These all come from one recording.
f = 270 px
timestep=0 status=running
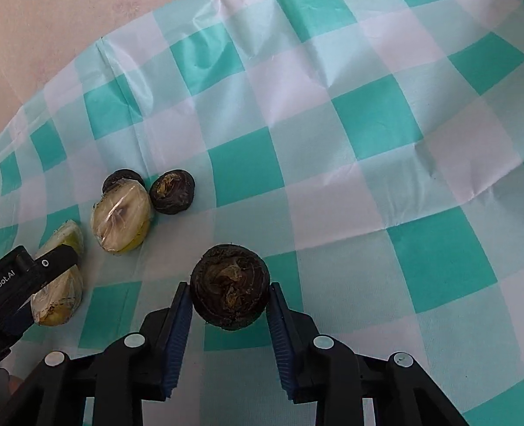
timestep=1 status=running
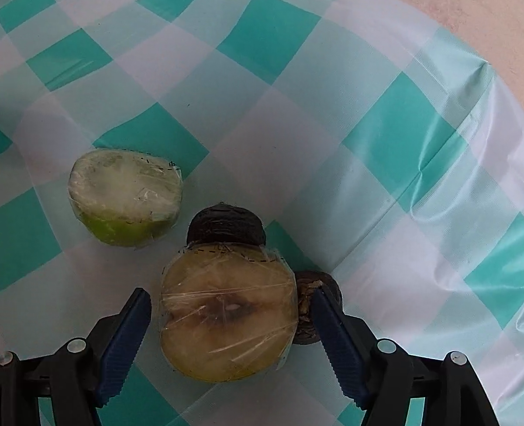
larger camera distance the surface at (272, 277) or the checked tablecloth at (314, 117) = The checked tablecloth at (314, 117).
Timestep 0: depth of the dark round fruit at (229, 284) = 10.8 centimeters.
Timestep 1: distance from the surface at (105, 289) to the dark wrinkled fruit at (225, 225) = 7.0 centimeters.
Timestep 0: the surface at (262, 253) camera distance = 16.7 centimeters.
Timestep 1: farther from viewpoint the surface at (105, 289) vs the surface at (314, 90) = The surface at (314, 90).
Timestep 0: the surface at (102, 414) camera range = 4.0 centimeters.
